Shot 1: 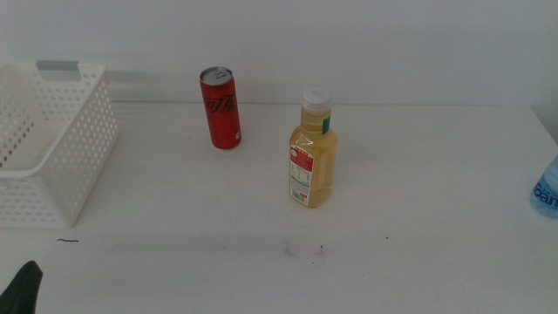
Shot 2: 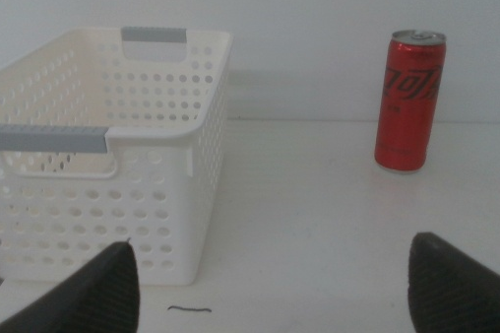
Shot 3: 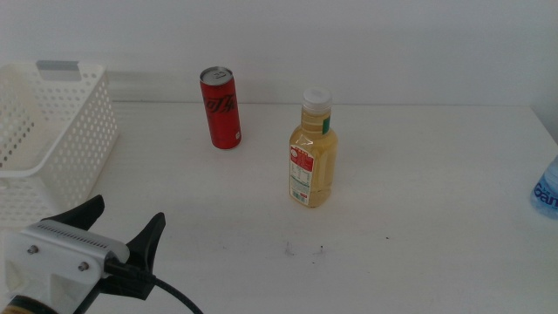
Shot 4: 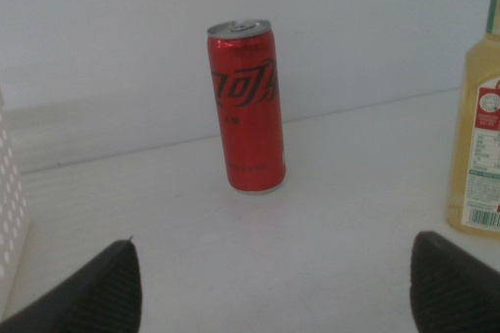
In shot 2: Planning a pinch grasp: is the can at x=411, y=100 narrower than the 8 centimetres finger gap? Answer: yes
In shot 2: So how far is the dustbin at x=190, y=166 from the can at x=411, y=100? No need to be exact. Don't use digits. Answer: twenty-seven centimetres
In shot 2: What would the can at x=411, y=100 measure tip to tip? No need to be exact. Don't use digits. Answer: fifteen centimetres
